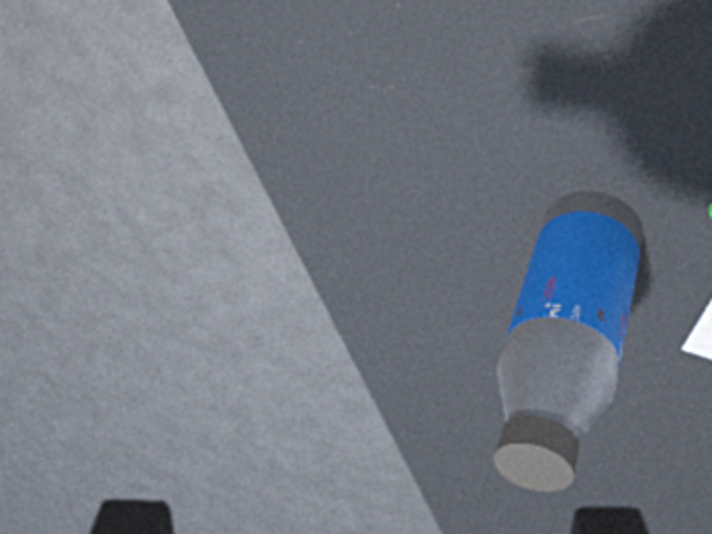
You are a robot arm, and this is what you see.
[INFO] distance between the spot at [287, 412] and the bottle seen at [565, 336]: 1.836 metres
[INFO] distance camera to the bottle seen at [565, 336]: 0.310 metres
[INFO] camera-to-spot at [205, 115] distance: 1.488 metres
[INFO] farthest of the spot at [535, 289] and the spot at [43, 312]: the spot at [43, 312]
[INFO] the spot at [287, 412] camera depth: 2.094 metres
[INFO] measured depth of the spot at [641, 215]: 0.372 metres
